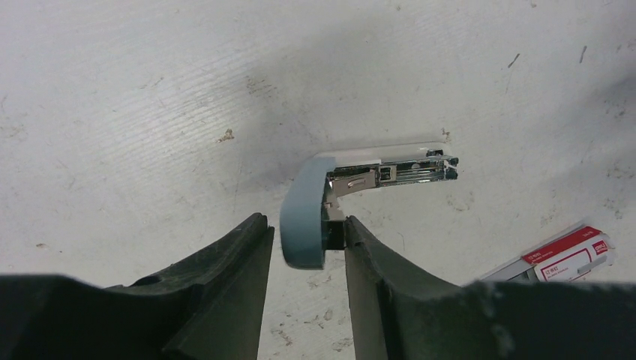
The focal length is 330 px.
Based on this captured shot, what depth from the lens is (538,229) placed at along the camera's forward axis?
0.920ft

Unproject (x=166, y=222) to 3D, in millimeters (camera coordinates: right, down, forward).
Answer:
(-103, 26, 222)

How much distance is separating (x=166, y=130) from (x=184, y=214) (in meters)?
0.058

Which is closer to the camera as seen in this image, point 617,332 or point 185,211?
point 617,332

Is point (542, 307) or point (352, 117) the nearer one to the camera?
point (542, 307)

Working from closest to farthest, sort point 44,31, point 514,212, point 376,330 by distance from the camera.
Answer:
point 376,330
point 44,31
point 514,212

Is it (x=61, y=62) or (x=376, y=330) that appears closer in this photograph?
(x=376, y=330)

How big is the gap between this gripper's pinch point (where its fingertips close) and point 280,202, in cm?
8.7

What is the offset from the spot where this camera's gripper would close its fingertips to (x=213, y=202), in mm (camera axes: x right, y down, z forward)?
(-66, -4, 76)

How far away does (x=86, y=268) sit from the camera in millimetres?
220

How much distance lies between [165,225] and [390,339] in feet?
0.653

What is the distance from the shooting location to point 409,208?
253 millimetres

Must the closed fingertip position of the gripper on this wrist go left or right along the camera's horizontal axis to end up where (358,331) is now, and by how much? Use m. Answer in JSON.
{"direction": "right", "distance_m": 0.020}

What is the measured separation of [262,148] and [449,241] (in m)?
0.170

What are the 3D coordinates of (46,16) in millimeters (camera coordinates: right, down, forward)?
(-154, -96, 184)

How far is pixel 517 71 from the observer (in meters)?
0.243

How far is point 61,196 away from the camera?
20.7cm

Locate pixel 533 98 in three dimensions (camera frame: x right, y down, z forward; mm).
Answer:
(170, -67, 251)

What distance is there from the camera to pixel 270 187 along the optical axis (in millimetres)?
230

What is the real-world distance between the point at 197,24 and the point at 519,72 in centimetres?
23.2

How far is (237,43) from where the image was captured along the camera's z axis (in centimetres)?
20.5

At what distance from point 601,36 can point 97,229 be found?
1.301 feet

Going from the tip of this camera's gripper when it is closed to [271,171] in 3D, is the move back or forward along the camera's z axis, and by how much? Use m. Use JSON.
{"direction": "forward", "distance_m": 0.078}

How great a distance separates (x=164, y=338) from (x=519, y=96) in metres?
0.281

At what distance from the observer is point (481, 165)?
0.256m

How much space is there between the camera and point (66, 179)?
0.673ft

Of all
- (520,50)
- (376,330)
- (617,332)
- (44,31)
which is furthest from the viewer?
(520,50)
